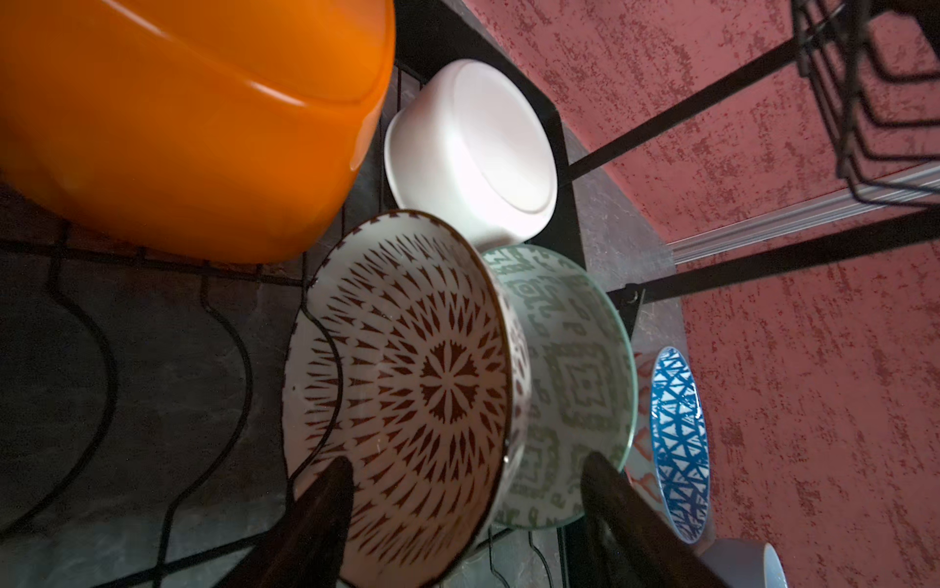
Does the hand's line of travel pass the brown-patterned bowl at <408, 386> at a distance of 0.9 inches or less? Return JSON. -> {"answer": false}
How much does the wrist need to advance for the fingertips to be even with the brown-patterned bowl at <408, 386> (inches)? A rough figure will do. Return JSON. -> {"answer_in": 2}
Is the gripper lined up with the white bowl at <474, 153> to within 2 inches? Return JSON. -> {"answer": false}
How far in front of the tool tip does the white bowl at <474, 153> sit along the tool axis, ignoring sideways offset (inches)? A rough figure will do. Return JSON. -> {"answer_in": 4}
